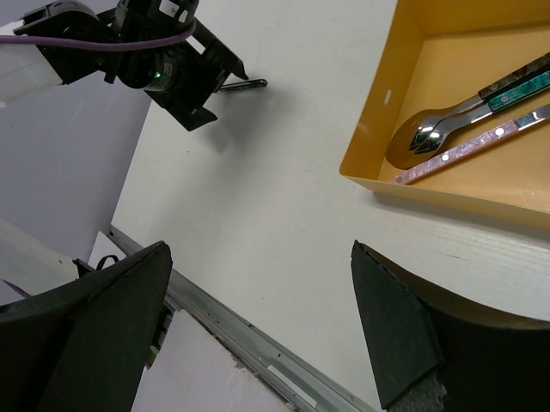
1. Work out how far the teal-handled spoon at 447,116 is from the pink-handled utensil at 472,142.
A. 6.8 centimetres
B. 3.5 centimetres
B
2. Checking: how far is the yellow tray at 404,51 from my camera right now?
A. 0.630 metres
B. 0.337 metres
B
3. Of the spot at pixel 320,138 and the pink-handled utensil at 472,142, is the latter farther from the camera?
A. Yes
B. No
B
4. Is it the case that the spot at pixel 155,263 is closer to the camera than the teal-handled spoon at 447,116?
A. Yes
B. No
A
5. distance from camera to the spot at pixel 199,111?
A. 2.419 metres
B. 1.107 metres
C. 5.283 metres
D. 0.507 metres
D
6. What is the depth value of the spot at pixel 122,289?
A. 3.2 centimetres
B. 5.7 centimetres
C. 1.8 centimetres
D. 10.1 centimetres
D
